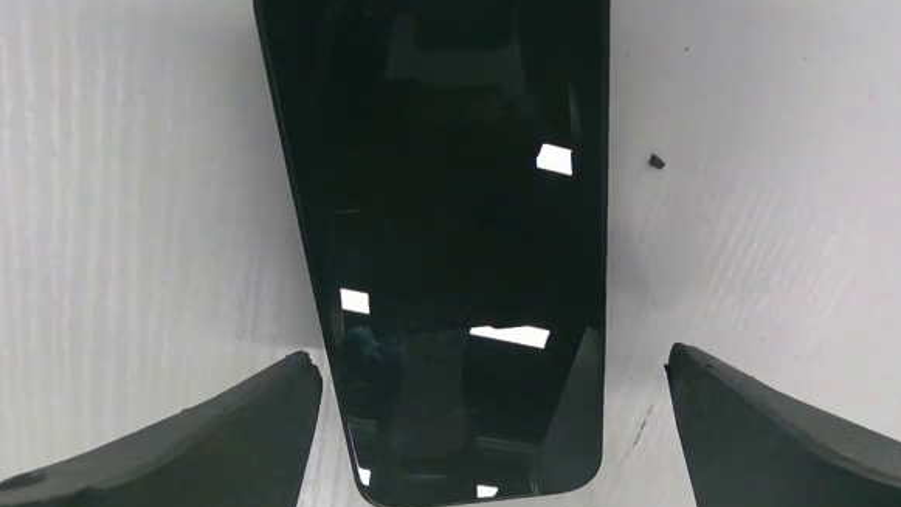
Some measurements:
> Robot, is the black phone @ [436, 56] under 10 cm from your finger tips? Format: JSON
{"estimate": true}
